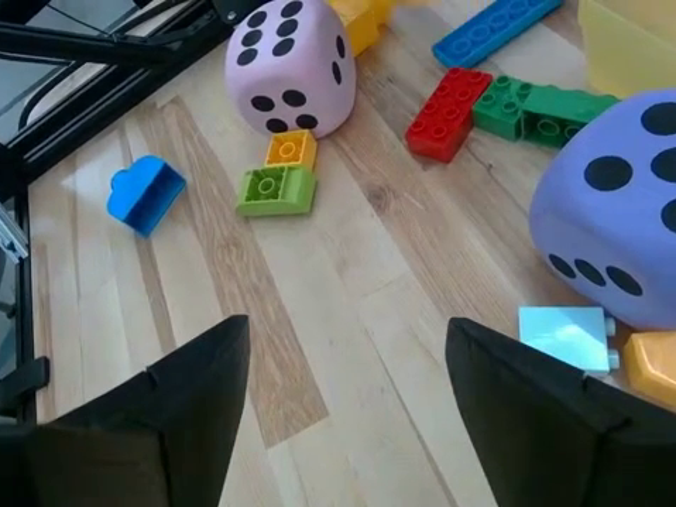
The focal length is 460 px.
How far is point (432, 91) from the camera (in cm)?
34.8
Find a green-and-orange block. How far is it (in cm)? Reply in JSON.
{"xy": [277, 178], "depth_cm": 35.0}
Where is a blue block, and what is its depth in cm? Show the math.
Pixel: (144, 191)
Edges: (120, 221), (164, 160)
Size in pixels = √((164 - 120)² + (221 - 160)²) = 75 px
Physical size ≈ 6.4 cm
Depth = focal length × physical size / size in pixels = 460 × 6.4 / 75 = 39.3 cm
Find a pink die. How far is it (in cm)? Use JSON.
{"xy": [288, 64], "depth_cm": 30.8}
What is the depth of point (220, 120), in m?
0.438
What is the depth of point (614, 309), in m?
0.218
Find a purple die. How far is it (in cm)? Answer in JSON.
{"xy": [659, 212], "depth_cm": 17.5}
